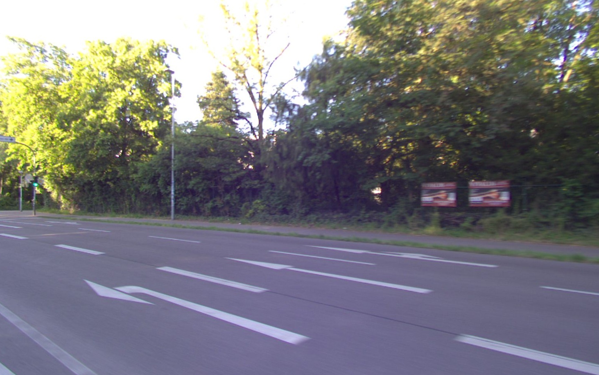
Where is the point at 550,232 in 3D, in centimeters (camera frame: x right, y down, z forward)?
(747, 130, 1289)

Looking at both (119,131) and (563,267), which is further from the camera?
(119,131)

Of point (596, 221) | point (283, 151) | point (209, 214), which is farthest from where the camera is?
point (209, 214)

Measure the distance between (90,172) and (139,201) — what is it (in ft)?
18.1

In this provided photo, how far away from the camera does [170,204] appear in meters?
24.9

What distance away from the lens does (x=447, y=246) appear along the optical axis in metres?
10.8

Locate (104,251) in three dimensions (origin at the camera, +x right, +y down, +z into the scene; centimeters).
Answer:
(-511, 162, 1031)

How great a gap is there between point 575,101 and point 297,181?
404 inches

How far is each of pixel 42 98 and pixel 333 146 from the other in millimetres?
30045

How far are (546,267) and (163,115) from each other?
27.0 metres

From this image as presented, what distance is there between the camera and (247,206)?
20940mm

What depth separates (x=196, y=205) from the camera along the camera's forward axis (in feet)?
79.2

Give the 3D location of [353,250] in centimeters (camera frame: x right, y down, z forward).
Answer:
(132, 151, 1030)

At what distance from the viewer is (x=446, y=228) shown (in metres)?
14.9

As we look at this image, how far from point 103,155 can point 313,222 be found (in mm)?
18626

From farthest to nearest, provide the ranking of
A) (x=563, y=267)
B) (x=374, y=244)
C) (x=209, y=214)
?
(x=209, y=214), (x=374, y=244), (x=563, y=267)

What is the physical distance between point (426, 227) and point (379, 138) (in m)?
4.48

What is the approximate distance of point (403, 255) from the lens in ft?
30.7

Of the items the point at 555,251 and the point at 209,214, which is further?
the point at 209,214

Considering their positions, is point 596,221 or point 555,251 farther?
point 596,221

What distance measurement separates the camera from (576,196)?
12815mm

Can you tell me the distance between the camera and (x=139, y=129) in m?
30.0

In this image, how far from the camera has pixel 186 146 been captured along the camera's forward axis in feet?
73.1
